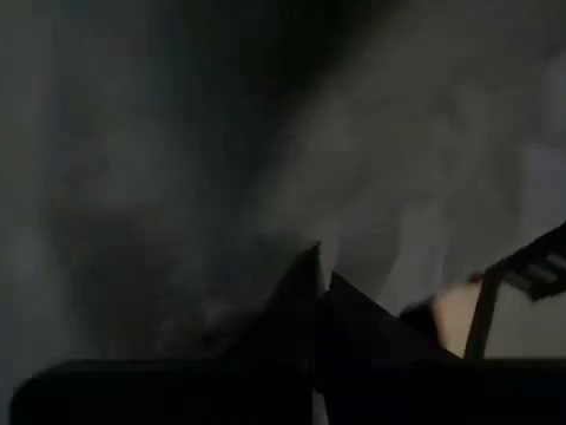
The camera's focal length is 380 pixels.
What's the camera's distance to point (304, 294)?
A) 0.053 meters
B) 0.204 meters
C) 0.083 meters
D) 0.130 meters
C
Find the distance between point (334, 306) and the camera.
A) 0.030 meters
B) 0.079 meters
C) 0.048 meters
B
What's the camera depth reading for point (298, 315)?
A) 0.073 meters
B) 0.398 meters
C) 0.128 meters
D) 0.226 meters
A
